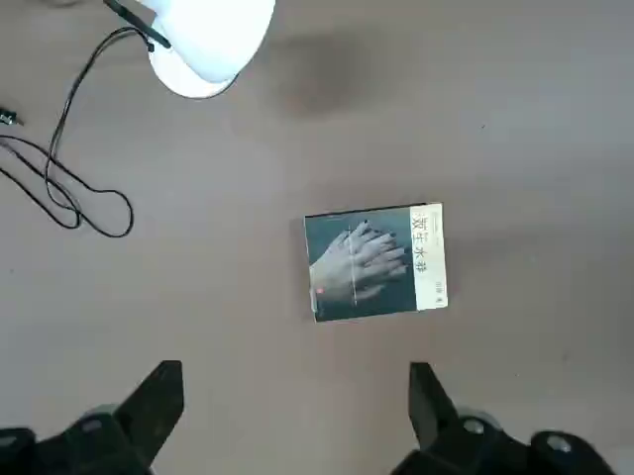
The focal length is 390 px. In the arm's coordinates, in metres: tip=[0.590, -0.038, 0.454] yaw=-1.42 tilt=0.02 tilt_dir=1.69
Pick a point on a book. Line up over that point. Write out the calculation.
Book: at (374, 259)
Spot straight below the gripper: (323, 241)
Offset right in the image ≈ 0.078 m
Offset up in the image ≈ -0.030 m
Image right, in the arm's axes = (cos(yaw), sin(yaw)) = (cos(-1.42), sin(-1.42)) = (0.150, -0.989)
Image up, in the arm's axes = (-sin(yaw), cos(yaw)) = (0.989, 0.150)
Move = offset right × image right + offset up × image up = 0.078 × (0.150, -0.989) + (-0.030) × (0.989, 0.150) = (-0.018, -0.082) m
Target = tip + move = (0.590, -0.038) + (-0.018, -0.082) = (0.572, -0.120) m
Length of the move = √((-0.018)² + (-0.082)²) = 0.084 m
Lined up already (within 0.02 m)? 0.084 ≥ 0.02, so no
